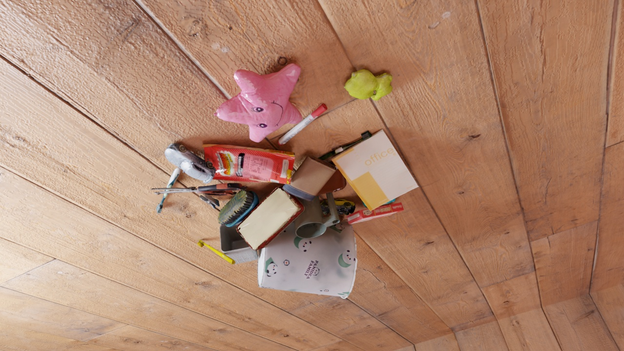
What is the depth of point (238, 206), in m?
1.16
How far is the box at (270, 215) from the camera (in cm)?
114.7
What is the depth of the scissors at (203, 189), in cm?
107.2
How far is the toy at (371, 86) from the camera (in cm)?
91.4
